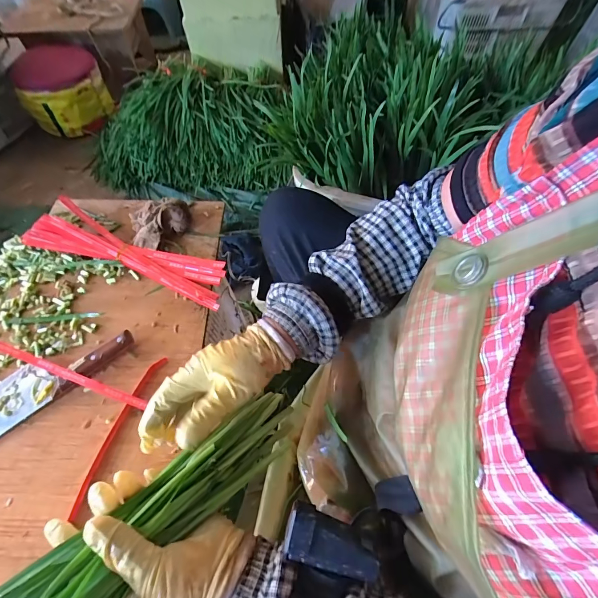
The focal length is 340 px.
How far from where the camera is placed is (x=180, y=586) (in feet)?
0.798

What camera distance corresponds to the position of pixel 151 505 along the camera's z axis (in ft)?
0.912

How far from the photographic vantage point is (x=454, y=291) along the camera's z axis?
0.742 ft

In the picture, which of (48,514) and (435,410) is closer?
(435,410)

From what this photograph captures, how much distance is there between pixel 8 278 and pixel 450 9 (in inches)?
67.50

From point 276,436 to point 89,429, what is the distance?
26.8cm

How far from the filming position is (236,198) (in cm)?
116.4

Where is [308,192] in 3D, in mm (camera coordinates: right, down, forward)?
(15, -164, 523)

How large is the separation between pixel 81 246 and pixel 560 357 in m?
0.662

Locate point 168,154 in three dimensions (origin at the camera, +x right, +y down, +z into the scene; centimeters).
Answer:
(-43.0, -47.7, 111.5)

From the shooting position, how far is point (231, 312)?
78.8cm

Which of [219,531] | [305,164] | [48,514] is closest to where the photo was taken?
[219,531]

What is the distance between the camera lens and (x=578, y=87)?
0.655ft

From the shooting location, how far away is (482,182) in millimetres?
269

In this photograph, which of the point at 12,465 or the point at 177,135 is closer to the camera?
the point at 12,465

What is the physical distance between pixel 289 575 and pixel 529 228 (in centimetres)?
28.9

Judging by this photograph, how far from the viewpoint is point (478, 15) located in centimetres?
127.6

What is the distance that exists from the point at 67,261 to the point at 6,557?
0.412 metres

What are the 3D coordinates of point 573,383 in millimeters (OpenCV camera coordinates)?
(134, 41, 166)

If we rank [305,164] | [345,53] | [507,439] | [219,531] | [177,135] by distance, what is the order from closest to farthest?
[507,439]
[219,531]
[305,164]
[345,53]
[177,135]

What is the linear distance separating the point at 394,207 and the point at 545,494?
0.287 meters

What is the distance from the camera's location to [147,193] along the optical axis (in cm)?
116.8

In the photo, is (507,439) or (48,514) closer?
(507,439)
